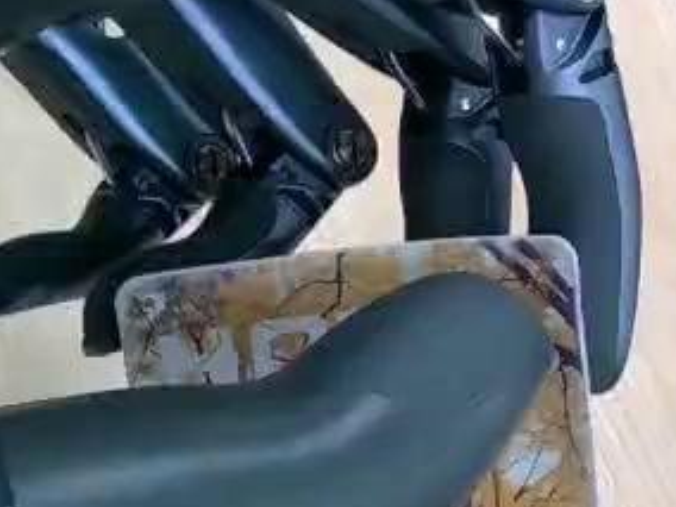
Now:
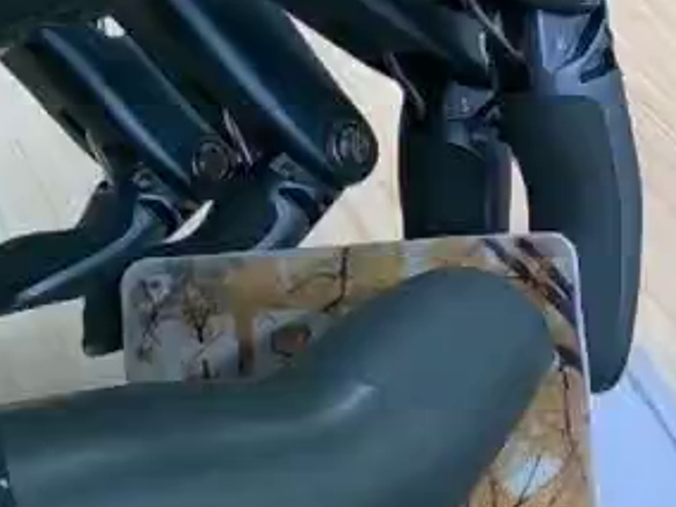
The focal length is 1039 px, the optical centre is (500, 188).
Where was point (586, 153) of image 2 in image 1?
moved
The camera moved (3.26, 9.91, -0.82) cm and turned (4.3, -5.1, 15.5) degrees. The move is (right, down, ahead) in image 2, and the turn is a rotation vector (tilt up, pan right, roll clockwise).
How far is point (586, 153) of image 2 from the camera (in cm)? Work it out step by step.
In image 1: it moved, so can't triangulate
Estimated depth ≈ 14.4 cm
